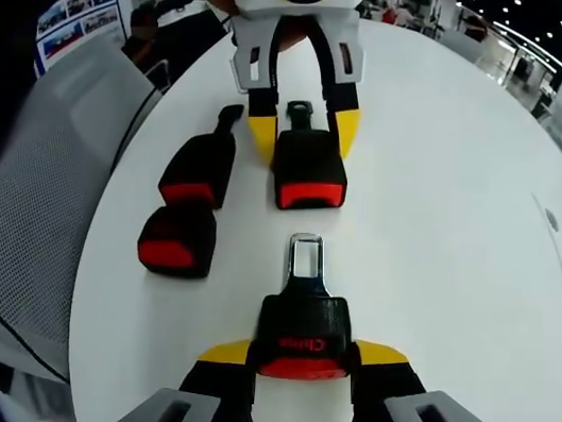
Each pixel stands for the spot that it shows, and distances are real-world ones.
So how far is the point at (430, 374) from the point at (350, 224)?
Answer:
Around 13.1 centimetres, point to point.
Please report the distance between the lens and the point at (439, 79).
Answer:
Looks like 37.5 centimetres.
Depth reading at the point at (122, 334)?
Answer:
It's 12.4 centimetres away.
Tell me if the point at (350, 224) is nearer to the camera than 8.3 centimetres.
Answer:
no
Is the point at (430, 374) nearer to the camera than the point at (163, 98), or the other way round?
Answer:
The nearer one is the point at (430, 374).
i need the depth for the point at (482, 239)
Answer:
Maybe 15.1 centimetres.
